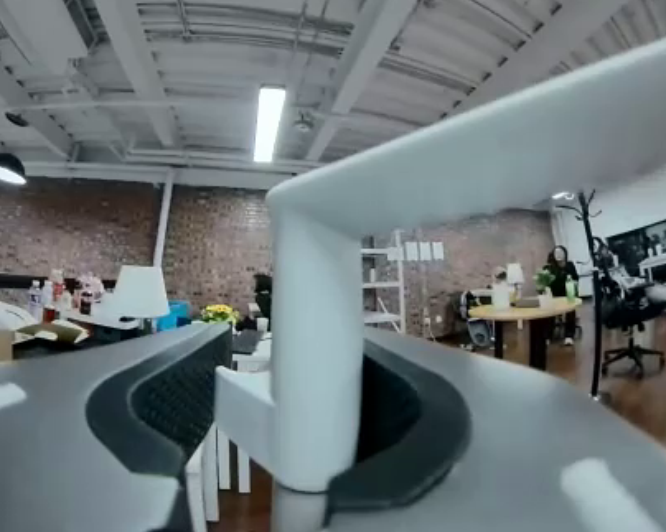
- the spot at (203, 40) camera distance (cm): 130
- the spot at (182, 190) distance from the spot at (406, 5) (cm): 334
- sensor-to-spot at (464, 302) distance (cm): 388
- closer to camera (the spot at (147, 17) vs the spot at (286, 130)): spot at (147, 17)
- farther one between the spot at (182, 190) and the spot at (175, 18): spot at (182, 190)
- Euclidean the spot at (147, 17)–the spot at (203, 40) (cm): 52
